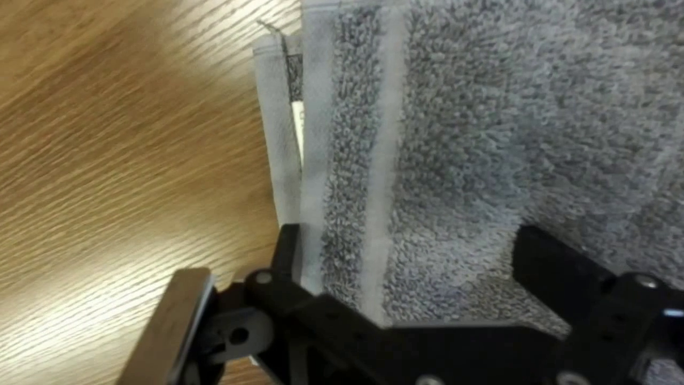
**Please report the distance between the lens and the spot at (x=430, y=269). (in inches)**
6.8

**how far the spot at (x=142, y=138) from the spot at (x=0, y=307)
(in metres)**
0.169

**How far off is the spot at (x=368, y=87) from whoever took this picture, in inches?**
6.3

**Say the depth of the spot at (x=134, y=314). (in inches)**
9.4

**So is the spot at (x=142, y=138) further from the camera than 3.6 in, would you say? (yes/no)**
yes

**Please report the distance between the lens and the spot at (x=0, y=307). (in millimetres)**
259

